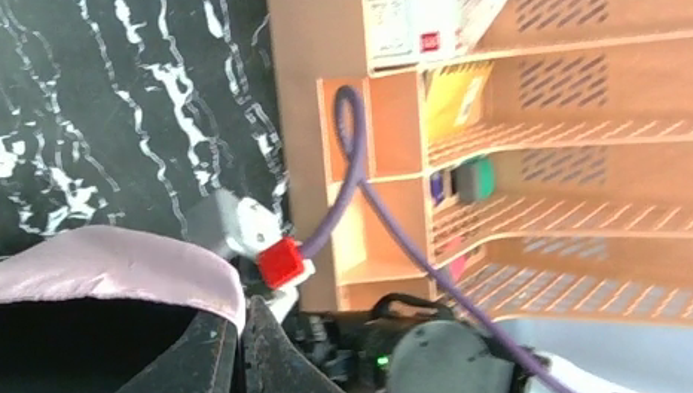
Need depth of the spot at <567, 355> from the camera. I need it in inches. 34.2 in
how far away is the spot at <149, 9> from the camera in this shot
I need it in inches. 15.9 in
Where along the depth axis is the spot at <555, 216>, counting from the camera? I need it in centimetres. 67.8 cm
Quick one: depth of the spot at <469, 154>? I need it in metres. 0.581 m
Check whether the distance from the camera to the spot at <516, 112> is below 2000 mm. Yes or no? Yes
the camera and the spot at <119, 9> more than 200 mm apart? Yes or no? Yes
